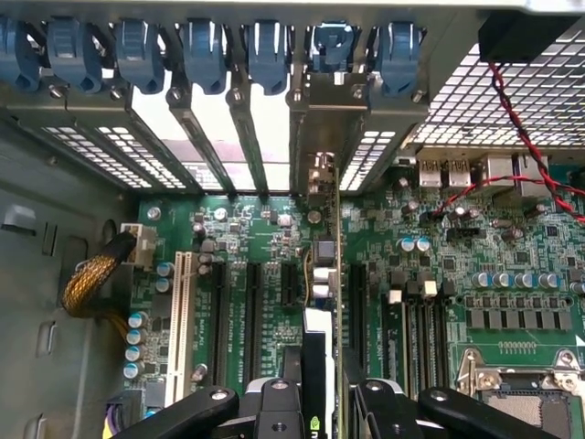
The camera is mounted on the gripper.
is the gpu at (334, 265) further away than 10cm from cam
Yes or no?
=> Yes
What's the z-distance of the spot at (505, 292) from the camera in centimeters?
=> 21.6
Is the spot at (38, 80) more than 9cm from where the picture was taken? Yes or no?
=> Yes
Which is at a greater distance from the camera, the spot at (79, 115) or the spot at (488, 123)?
=> spot at (488, 123)
Not the pixel distance, the real one: how far is the spot at (38, 80) from the gpu at (334, 265) in centimeters?
=> 13.0
